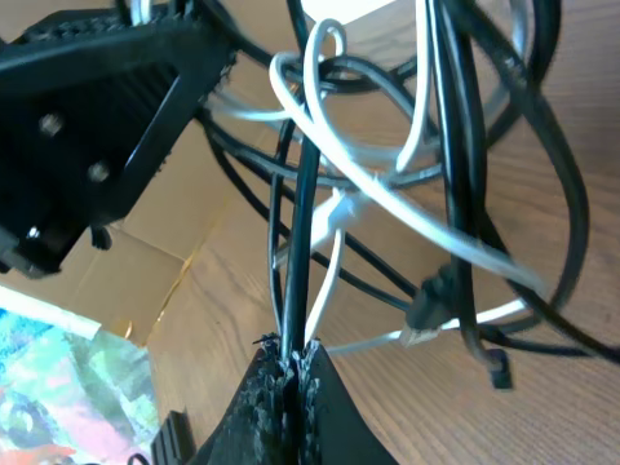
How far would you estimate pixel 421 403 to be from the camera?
1.016ft

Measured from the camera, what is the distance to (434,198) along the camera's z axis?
1.319 ft

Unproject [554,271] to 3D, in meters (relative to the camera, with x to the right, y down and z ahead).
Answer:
(0.158, 0.025, 0.281)

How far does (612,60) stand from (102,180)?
0.36 metres

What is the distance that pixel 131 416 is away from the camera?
0.95 m

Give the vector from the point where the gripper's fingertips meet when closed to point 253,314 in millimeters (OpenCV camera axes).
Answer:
(-71, 78, 479)

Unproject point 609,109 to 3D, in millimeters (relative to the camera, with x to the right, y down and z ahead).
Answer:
(210, -87, 307)

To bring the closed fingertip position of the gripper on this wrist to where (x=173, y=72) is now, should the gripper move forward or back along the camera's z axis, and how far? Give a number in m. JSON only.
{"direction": "forward", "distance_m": 0.030}

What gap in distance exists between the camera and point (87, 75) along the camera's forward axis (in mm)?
121

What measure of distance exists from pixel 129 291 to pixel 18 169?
2.692 ft

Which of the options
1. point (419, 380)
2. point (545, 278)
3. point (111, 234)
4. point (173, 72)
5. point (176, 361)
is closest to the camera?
point (173, 72)

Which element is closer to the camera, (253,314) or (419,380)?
(419,380)

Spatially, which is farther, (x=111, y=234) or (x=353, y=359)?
(x=111, y=234)

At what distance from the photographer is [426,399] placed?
0.31m

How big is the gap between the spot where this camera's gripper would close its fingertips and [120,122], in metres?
0.10

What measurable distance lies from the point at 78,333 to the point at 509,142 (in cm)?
88.5

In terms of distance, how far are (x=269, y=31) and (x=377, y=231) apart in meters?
0.63

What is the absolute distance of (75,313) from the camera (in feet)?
2.81

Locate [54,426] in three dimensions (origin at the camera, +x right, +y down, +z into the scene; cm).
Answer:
(-55.8, 42.6, 87.7)

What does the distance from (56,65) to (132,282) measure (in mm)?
842

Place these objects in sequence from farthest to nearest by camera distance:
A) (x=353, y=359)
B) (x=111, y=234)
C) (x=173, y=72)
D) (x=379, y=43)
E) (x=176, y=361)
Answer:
(x=111, y=234)
(x=176, y=361)
(x=379, y=43)
(x=353, y=359)
(x=173, y=72)

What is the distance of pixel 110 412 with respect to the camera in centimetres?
92.5

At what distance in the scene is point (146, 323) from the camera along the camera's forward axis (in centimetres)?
91.7

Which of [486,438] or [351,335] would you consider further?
[351,335]

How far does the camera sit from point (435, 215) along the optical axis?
39.0 centimetres

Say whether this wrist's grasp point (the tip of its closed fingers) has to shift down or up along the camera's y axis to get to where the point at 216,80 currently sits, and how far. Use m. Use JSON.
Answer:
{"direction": "up", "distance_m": 0.081}

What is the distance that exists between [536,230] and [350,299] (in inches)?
7.25
